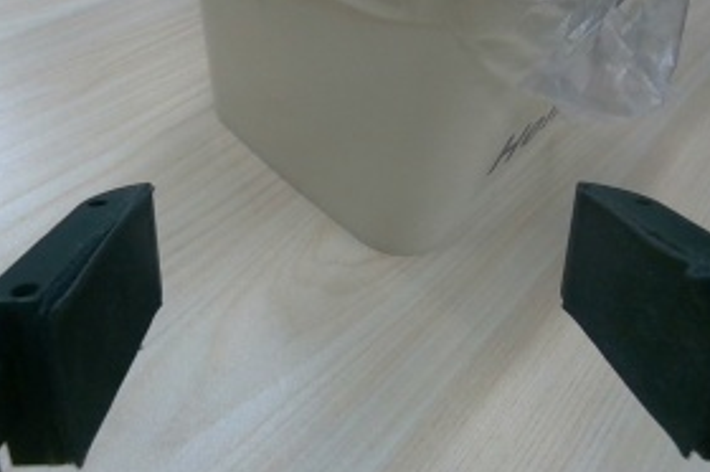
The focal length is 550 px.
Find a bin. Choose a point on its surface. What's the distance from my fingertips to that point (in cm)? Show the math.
Where the fingertips would meet: pixel (369, 214), depth: about 11.4 cm
Bin: pixel (434, 6), depth: about 14.0 cm
Forward = object depth - fingertip depth = 14.0 - 11.4 = 2.6 cm
Right of the fingertips: about 1.9 cm
Down from the fingertips: about -5.1 cm
Total distance = sqrt(forward^2 + right^2 + down^2) = sqrt(2.6^2 + 1.9^2 + (-5.1)^2) = 6.0 cm
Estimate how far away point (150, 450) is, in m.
0.176
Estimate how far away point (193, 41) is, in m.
0.316
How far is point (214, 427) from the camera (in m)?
0.182
